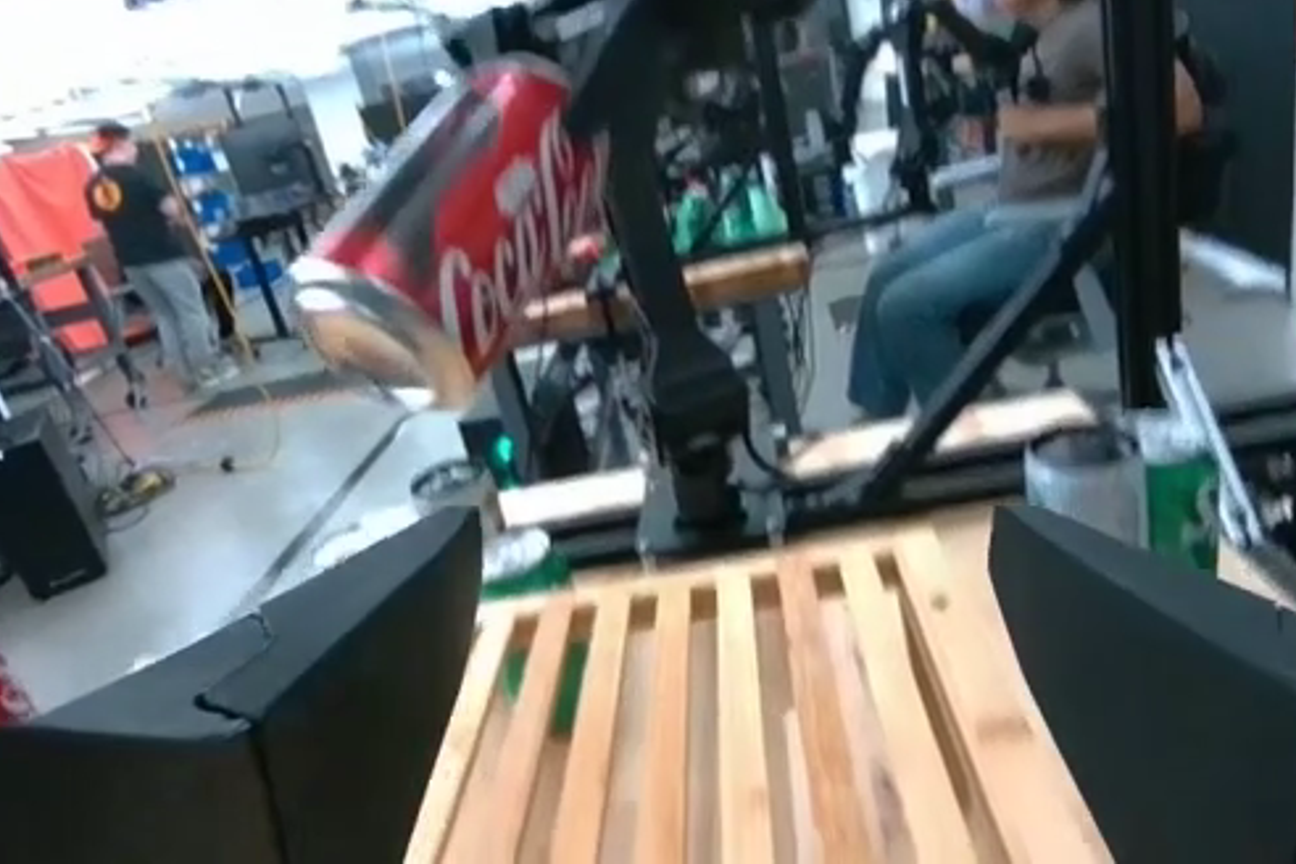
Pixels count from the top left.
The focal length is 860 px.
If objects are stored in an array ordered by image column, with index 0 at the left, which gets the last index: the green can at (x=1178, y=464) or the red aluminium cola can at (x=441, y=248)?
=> the green can
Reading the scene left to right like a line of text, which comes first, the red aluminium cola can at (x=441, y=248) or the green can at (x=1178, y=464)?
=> the red aluminium cola can
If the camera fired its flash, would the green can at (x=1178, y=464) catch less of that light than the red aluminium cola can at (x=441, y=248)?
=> yes
